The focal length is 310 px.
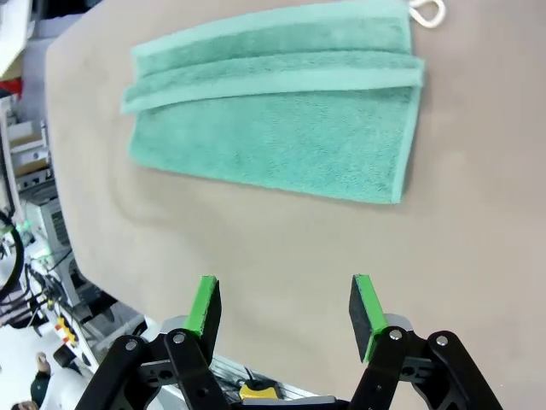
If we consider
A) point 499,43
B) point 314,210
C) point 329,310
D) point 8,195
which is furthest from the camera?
point 8,195

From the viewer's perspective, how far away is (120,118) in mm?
415

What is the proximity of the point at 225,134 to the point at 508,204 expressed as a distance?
281mm

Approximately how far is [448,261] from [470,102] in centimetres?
13.7

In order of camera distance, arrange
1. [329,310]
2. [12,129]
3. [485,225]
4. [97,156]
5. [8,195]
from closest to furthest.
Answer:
1. [485,225]
2. [329,310]
3. [97,156]
4. [8,195]
5. [12,129]

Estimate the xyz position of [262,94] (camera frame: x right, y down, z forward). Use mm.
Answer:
(-11, -113, 285)

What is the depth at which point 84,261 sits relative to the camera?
66.8 cm

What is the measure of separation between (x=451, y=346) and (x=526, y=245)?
190 millimetres

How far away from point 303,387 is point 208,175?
1.046 ft

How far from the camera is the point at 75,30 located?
432 mm

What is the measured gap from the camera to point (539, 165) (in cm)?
17.7

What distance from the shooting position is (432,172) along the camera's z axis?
0.229 m

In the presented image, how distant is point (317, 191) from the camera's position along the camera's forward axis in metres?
0.281

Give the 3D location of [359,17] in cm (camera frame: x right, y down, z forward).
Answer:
(7.1, -16.1, 21.6)

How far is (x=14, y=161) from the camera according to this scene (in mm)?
1078

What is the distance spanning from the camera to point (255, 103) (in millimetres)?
292

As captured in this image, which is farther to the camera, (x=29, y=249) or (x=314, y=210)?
(x=29, y=249)

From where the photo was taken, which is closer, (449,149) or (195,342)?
(195,342)

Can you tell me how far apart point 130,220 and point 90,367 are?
1.848 meters

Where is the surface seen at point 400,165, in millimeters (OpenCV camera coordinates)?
(100, -36, 229)

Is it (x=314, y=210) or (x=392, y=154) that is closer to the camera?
(x=392, y=154)

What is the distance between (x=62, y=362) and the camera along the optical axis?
2.295m

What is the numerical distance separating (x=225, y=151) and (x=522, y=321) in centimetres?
35.5
